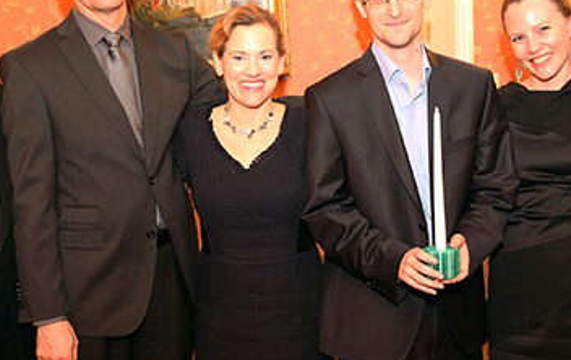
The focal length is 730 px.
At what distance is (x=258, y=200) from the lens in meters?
2.18

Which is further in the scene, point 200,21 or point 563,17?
point 200,21

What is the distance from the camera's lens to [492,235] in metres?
2.06

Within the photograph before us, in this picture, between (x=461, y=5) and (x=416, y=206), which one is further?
(x=461, y=5)

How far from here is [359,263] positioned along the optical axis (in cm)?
201

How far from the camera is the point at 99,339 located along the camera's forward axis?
2.28m

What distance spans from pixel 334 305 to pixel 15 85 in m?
1.14

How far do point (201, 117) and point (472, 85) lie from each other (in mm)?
848

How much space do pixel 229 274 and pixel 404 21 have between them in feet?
2.98

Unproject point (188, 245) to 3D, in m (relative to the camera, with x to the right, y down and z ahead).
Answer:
(-0.31, 0.21, 2.36)

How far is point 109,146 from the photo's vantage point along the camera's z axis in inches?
87.3

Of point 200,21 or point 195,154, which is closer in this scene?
point 195,154

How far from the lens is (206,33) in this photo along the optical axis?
339 centimetres

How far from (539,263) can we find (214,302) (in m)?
1.00

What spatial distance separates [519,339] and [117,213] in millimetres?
1299

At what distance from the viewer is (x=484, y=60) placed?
340 cm

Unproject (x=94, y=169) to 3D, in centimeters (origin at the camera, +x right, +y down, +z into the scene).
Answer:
(-57, -3, 222)

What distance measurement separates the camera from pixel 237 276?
2214 mm

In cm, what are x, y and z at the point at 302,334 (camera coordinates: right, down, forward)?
(5, 47, 222)

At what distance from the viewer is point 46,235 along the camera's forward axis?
2186 millimetres

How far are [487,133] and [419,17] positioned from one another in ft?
1.30
